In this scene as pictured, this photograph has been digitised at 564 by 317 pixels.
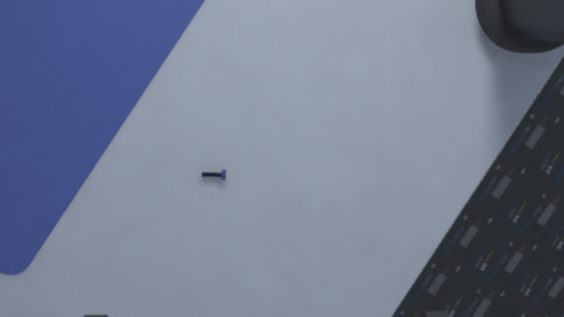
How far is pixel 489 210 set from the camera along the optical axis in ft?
4.96

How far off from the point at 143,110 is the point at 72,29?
8.0cm

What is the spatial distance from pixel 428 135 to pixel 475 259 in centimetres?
119.8

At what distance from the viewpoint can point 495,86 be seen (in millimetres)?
459

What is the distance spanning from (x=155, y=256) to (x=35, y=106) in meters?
0.15

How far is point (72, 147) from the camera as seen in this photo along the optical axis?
433mm

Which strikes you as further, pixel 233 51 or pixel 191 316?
pixel 191 316

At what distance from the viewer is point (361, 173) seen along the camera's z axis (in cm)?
46.2

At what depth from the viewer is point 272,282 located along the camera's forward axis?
0.47 meters

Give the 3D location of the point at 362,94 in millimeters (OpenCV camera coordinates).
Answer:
(67, -53, 449)

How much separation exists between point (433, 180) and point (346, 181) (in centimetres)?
7.6

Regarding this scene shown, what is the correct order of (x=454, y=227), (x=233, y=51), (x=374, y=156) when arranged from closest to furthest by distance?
(x=233, y=51)
(x=374, y=156)
(x=454, y=227)

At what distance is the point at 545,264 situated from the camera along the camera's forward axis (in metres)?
1.56

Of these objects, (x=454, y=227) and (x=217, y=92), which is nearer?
(x=217, y=92)

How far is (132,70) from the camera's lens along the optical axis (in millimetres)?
426

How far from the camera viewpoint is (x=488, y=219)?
1.52 m

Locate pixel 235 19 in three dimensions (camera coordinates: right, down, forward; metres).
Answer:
(-0.036, -0.109, 0.427)
